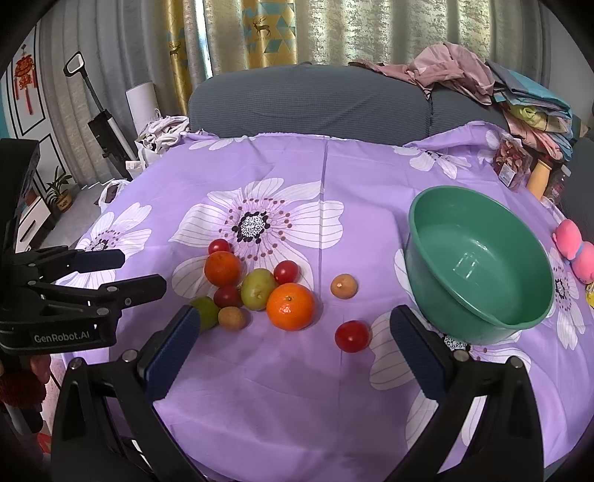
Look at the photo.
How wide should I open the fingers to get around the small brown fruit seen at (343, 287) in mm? 28
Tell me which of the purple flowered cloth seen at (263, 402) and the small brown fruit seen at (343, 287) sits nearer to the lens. purple flowered cloth
